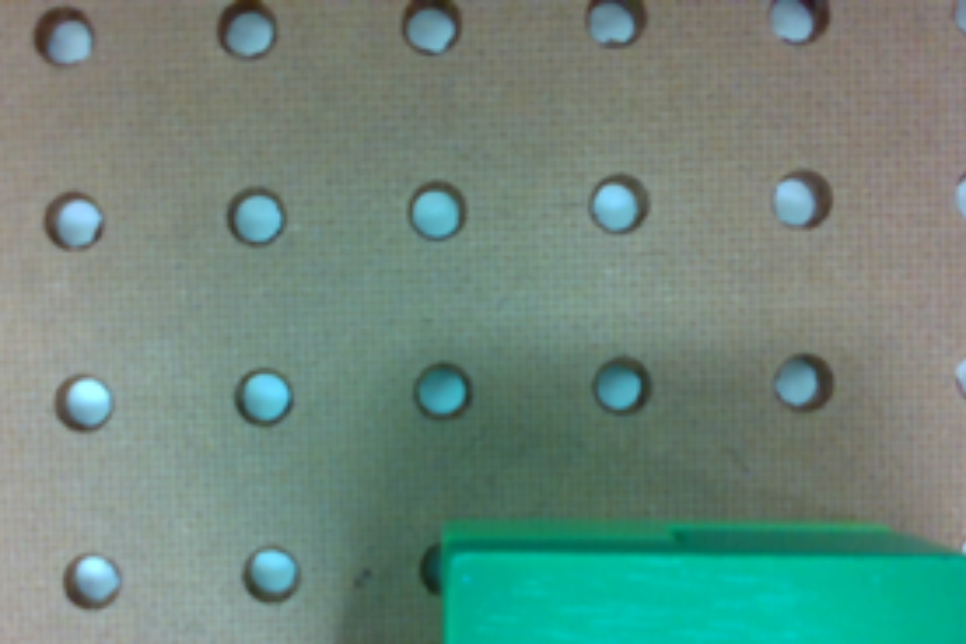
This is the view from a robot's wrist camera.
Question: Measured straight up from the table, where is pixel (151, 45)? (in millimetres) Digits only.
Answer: 0

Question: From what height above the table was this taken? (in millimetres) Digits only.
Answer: 151

